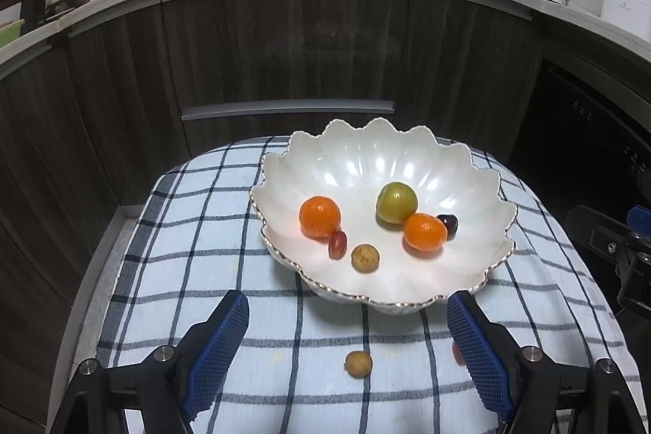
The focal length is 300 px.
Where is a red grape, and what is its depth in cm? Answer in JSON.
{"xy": [338, 245], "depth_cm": 29.8}
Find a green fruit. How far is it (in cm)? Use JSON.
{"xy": [396, 202], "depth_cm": 31.4}
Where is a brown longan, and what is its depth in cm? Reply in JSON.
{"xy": [364, 257], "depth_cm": 28.3}
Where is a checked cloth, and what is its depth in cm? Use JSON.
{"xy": [255, 417], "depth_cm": 18.8}
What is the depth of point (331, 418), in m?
0.19
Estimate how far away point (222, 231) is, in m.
0.32
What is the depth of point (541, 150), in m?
0.67
